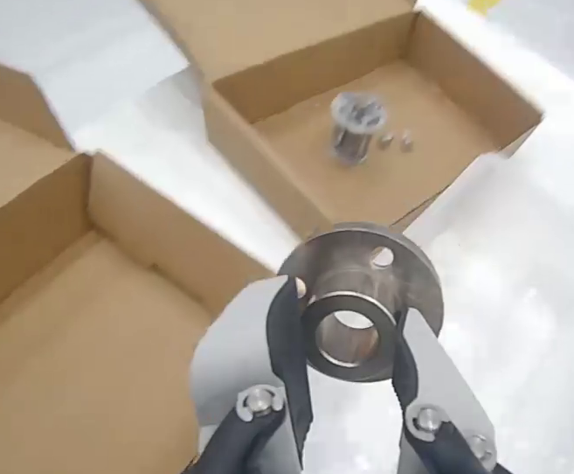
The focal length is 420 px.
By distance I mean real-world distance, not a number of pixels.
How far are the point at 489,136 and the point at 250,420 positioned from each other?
0.549m

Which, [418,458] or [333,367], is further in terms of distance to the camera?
[333,367]

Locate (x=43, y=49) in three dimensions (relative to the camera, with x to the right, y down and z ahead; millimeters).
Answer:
(-668, -508, 1286)

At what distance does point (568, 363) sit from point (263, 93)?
0.423 m

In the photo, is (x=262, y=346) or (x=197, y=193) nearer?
(x=262, y=346)

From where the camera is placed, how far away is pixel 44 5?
138.6 cm

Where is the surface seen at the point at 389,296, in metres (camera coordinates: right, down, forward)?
(0.032, 0.019, 0.130)

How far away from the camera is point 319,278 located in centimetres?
13.8

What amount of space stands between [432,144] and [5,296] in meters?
0.466

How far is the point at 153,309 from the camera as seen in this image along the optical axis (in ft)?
1.200

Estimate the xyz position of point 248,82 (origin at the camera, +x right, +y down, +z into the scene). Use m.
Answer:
(-0.037, -0.151, 0.453)

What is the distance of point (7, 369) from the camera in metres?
0.323

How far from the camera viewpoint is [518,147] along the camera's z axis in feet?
1.620

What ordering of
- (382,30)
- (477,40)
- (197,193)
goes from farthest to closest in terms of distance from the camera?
(477,40) → (382,30) → (197,193)

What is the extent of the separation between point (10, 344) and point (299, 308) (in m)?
0.305

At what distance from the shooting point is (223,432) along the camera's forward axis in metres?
0.086

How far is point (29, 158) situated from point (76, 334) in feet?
0.475

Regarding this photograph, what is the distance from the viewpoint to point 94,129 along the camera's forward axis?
0.462 metres

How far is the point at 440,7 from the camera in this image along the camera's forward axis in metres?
0.683

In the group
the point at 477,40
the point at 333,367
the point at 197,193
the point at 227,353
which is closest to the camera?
the point at 227,353

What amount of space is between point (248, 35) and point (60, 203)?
0.245 m

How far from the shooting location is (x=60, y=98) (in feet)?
3.914

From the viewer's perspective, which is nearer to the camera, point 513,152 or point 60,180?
point 60,180
